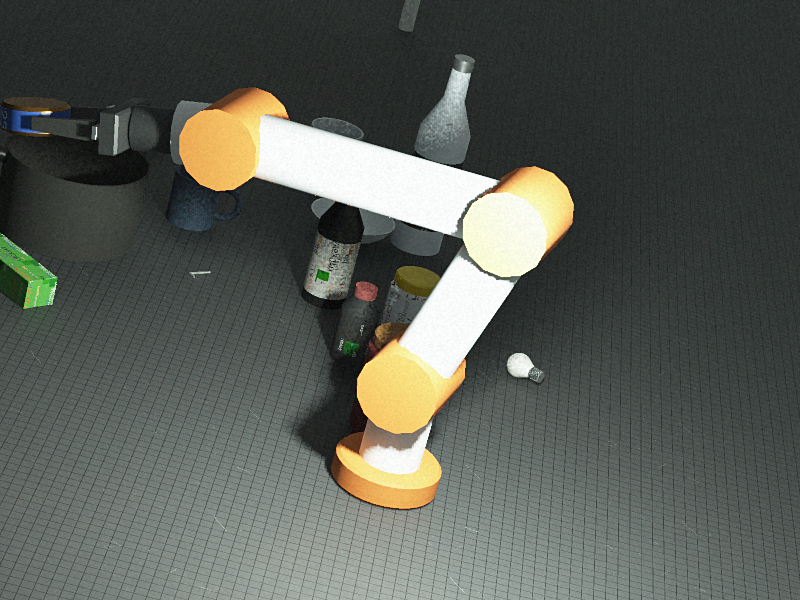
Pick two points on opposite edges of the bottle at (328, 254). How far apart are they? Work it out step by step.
Actual size ~ 6.0 cm
Edges: (312, 250), (355, 261)
Size in pixels = sqrt((355 - 312)**2 + (261 - 250)**2) = 44 px
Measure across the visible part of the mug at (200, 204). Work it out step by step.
Actual size ~ 9.6 cm
Edges: (171, 191), (231, 219)
Size in pixels = sqrt((231 - 171)**2 + (219 - 191)**2) = 66 px
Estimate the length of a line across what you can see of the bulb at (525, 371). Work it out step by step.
Actual size ~ 4.9 cm
Edges: (510, 356), (535, 381)
Size in pixels = sqrt((535 - 510)**2 + (381 - 356)**2) = 35 px
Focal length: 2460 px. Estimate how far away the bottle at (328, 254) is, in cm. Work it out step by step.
Distance = focal length * actual size / size in pixels = 2460 * 6.0 / 44 = 335.5 cm
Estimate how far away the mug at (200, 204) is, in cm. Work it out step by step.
Distance = focal length * actual size / size in pixels = 2460 * 9.6 / 66 = 357.8 cm
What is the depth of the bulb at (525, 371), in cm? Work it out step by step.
Distance = focal length * actual size / size in pixels = 2460 * 4.9 / 35 = 344.4 cm
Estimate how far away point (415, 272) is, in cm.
321.8
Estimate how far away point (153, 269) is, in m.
3.37
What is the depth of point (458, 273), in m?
2.83
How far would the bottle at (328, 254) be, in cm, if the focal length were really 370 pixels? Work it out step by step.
Distance = focal length * actual size / size in pixels = 370 * 6.0 / 44 = 50.5 cm
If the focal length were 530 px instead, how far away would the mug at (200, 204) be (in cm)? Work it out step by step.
Distance = focal length * actual size / size in pixels = 530 * 9.6 / 66 = 77.1 cm
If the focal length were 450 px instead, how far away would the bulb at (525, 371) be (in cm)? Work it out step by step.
Distance = focal length * actual size / size in pixels = 450 * 4.9 / 35 = 63.0 cm
